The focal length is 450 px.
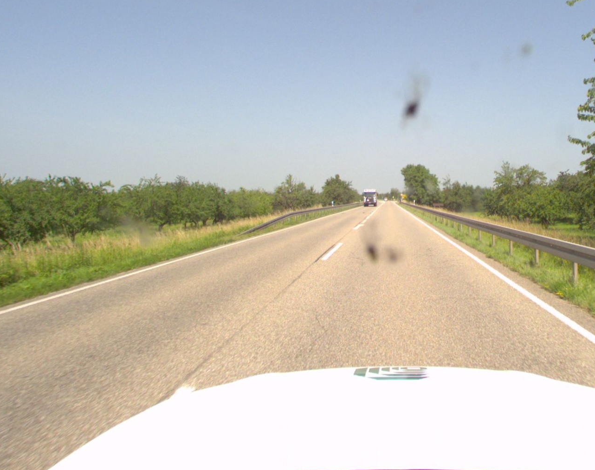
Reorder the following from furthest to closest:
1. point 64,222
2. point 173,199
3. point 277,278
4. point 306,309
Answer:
point 173,199
point 64,222
point 277,278
point 306,309

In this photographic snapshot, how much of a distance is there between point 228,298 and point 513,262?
6.00 meters

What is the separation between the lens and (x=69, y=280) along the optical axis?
378 inches

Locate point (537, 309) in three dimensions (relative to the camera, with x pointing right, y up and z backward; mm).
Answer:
(3224, -1010, -5649)

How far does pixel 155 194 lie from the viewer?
4525cm

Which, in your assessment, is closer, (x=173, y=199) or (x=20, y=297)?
(x=20, y=297)

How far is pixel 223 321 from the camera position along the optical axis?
20.0 ft

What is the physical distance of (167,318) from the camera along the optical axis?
6432mm

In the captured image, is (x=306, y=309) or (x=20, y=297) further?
(x=20, y=297)

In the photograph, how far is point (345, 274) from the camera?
9126 millimetres

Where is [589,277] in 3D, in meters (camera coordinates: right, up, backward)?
(6.38, -0.95, -8.92)

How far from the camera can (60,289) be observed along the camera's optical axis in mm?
9145

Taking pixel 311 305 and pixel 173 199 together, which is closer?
pixel 311 305

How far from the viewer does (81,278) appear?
9929mm

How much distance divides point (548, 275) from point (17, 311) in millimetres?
8280

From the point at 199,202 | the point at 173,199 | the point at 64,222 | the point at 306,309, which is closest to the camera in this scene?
the point at 306,309

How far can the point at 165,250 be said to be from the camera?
594 inches

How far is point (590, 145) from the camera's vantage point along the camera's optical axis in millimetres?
11170

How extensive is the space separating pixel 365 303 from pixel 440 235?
37.7 ft

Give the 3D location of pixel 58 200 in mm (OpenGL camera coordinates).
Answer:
(-15424, 2428, -33631)

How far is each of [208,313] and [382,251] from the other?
7093 millimetres

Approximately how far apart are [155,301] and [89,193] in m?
30.6

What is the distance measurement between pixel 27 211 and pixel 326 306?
93.0 feet
